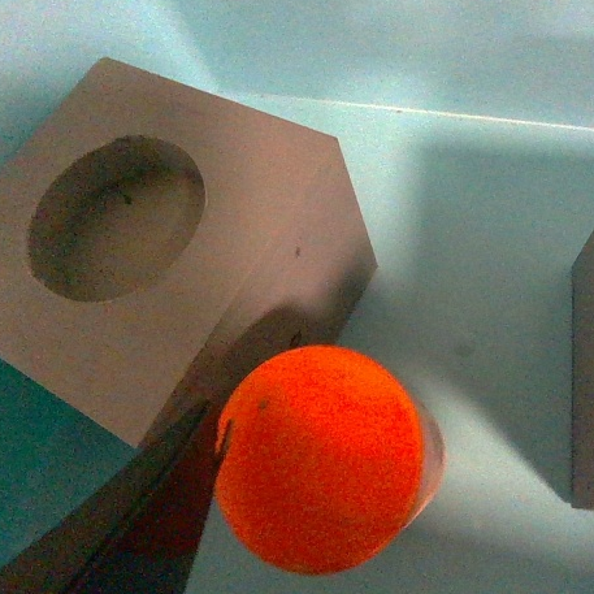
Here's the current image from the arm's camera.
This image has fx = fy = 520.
Q: Would a 1 inch slot accommodate the small orange cylinder widthwise? Reply YES or NO.
A: NO
Q: How far does the small orange cylinder lie from the point of view of this shot? (Unit: inches)
A: Somewhere near 4.4 inches.
